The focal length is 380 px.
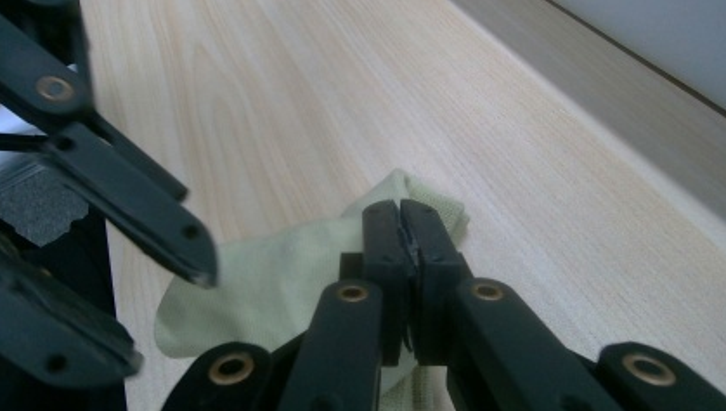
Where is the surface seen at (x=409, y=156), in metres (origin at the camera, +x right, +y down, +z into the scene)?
(0.019, -0.019, 0.151)

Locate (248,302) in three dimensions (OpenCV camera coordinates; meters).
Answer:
(-0.033, 0.028, 0.109)

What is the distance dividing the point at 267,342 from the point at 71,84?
7.8cm

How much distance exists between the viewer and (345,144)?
0.160 meters

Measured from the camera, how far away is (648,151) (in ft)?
0.435

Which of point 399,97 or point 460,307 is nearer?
point 460,307

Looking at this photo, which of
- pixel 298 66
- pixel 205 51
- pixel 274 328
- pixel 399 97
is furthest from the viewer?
pixel 205 51

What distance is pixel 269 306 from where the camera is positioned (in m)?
0.108

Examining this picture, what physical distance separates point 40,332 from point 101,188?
2.8cm

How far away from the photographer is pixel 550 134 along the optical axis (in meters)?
0.144

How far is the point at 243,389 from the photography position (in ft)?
0.165

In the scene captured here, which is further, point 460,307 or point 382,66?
point 382,66

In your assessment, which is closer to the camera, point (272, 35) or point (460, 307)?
point (460, 307)

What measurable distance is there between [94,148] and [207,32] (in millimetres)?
172

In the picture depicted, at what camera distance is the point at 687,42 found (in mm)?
126

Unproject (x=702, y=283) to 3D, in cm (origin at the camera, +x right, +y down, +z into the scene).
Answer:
(10.0, 2.3, 11.0)

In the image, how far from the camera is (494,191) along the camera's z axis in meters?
0.137

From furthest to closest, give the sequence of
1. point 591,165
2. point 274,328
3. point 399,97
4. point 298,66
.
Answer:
point 298,66
point 399,97
point 591,165
point 274,328

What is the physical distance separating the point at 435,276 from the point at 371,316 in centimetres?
1.8

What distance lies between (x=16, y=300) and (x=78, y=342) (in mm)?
12

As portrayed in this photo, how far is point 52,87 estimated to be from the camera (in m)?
0.078

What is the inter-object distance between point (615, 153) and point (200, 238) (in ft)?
0.458

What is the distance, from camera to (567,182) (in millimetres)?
133
